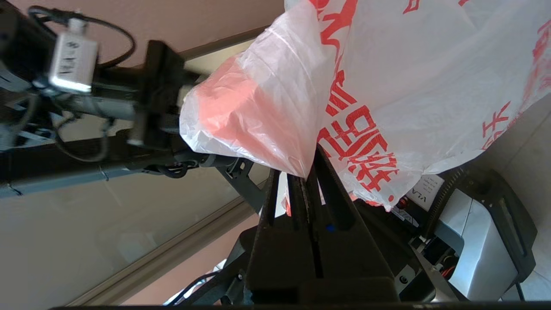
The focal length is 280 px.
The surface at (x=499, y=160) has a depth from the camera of 0.640m.
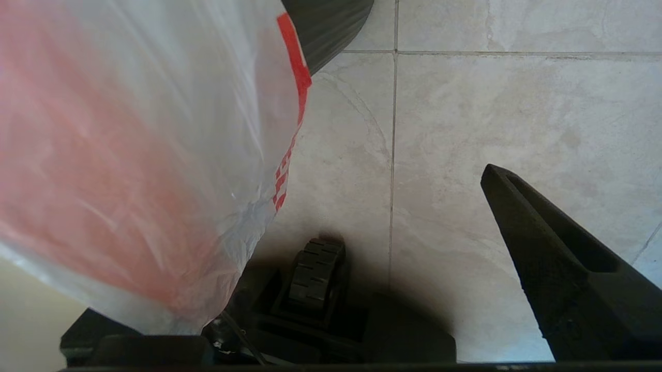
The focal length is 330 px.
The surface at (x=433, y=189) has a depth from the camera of 0.472m.
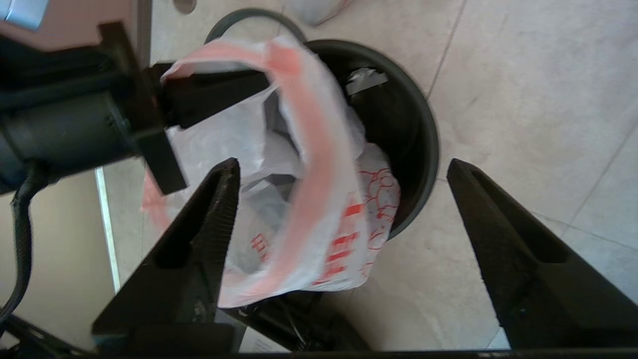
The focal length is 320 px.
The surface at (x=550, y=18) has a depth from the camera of 0.501m.
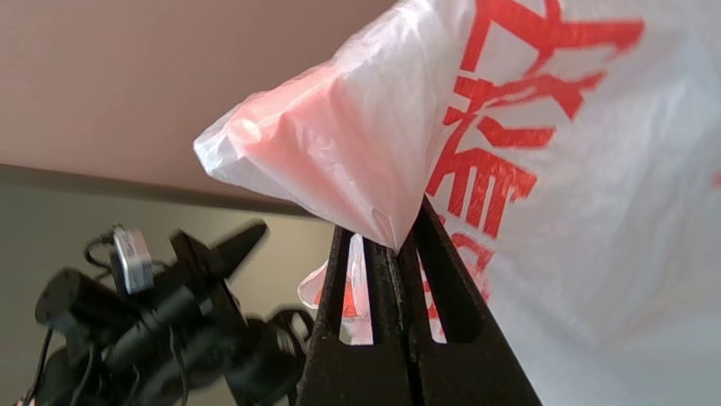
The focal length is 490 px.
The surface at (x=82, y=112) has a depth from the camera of 0.497m.
